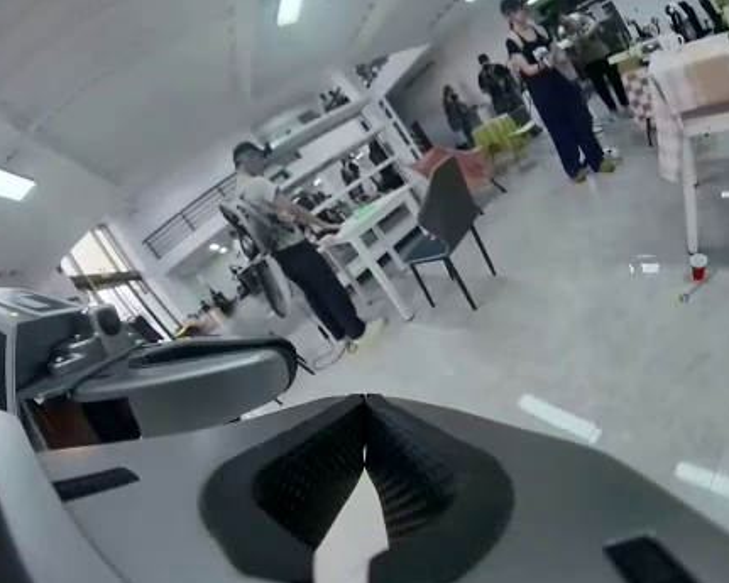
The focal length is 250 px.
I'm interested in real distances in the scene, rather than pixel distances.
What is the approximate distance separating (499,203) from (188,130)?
370.6cm

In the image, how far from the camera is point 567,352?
0.821m

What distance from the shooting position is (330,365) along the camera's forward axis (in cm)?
188.5

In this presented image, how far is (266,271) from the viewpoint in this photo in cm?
166.1

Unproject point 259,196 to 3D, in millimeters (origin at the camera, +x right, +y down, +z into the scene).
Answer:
(-670, -596, 1492)

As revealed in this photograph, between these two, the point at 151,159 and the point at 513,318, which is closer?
the point at 513,318

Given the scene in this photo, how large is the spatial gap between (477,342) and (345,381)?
0.864 meters

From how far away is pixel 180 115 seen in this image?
207.7cm

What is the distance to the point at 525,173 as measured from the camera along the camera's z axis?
98.10 inches

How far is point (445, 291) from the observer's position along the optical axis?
1.730 meters

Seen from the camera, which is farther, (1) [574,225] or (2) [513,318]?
(1) [574,225]

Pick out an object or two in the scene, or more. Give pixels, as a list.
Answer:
- thin white wall (345, 553)

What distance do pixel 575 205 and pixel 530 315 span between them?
1.066 meters

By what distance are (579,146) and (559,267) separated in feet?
4.530

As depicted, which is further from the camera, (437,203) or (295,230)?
(295,230)

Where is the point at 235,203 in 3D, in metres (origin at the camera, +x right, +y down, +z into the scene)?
(-0.846, -0.568, 1.514)

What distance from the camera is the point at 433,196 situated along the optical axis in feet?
3.493

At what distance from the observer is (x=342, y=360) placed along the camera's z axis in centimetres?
184.3
